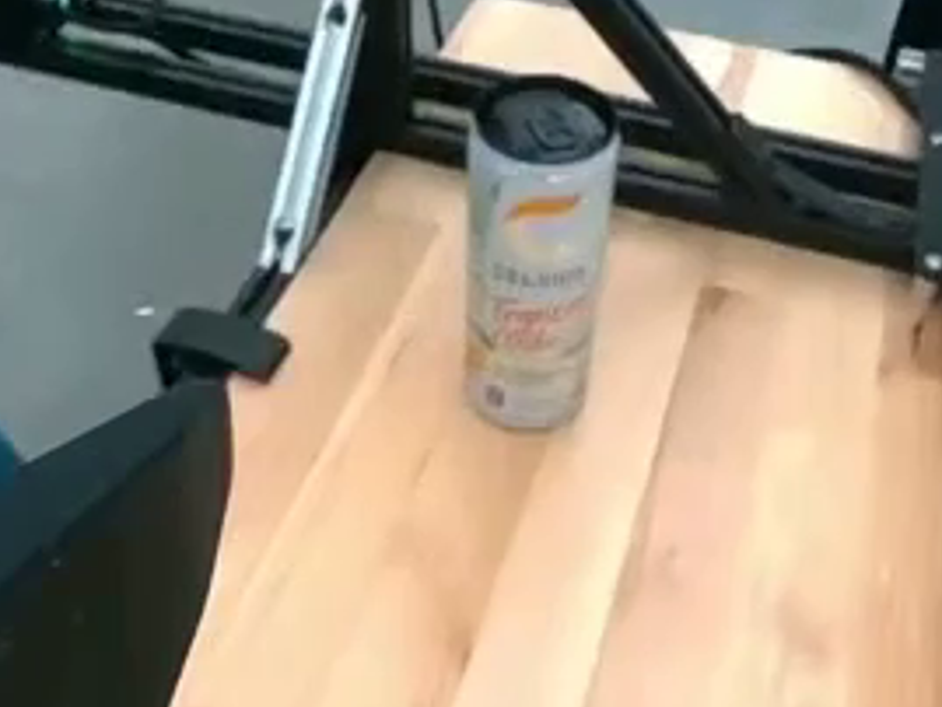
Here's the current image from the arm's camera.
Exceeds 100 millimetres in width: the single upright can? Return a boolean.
false
